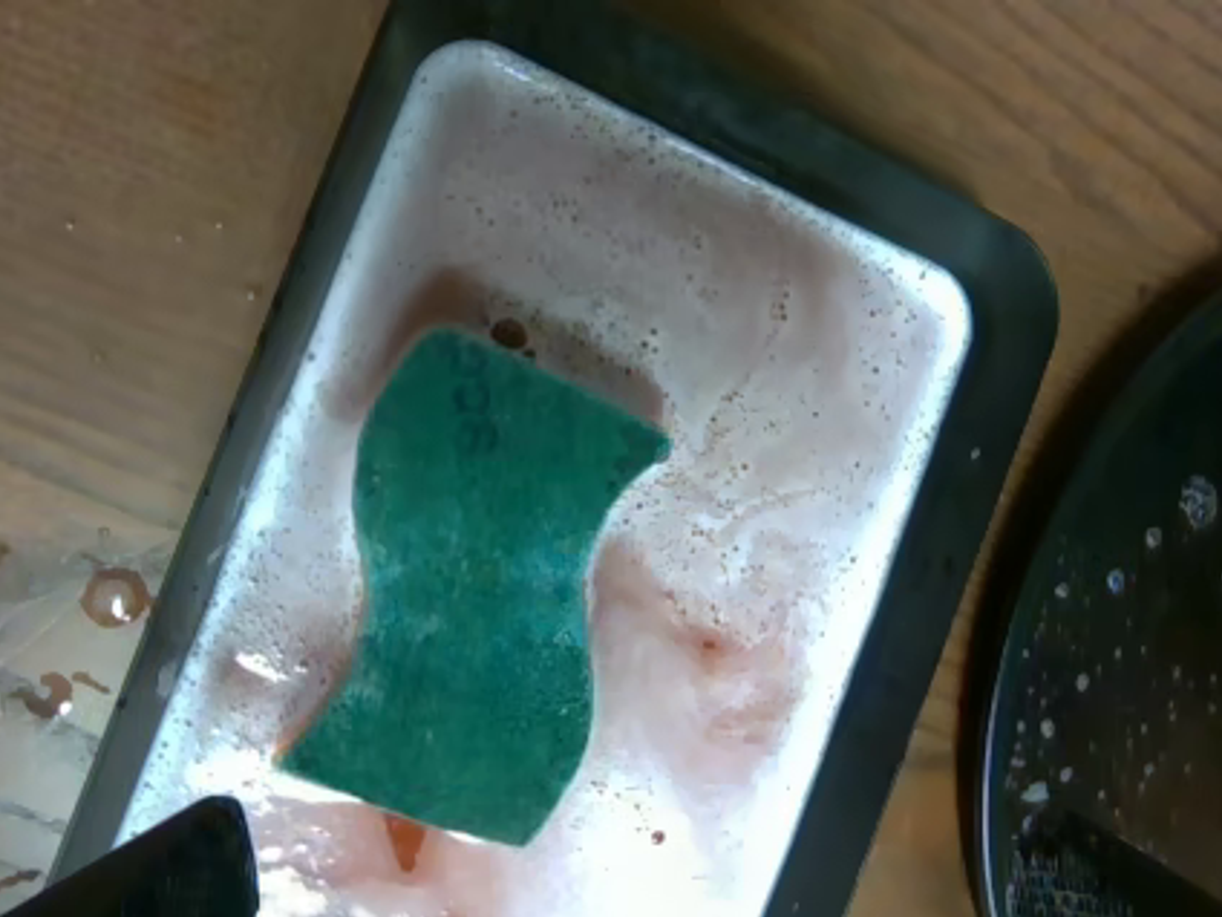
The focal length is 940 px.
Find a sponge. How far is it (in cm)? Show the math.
Location: (502, 457)
Edge pixels: (412, 816), (534, 368)
Size in the image = sqrt((534 - 412)^2 + (816 - 368)^2) = 464 px
Real size ≈ 11.7 cm
Distance = focal length * real size / size in the image = 940 * 11.7 / 464 = 23.7 cm
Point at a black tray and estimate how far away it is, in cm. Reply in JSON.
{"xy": [978, 246], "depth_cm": 27.6}
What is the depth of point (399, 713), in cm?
23.2
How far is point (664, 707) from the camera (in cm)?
26.7
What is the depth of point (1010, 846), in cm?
29.8
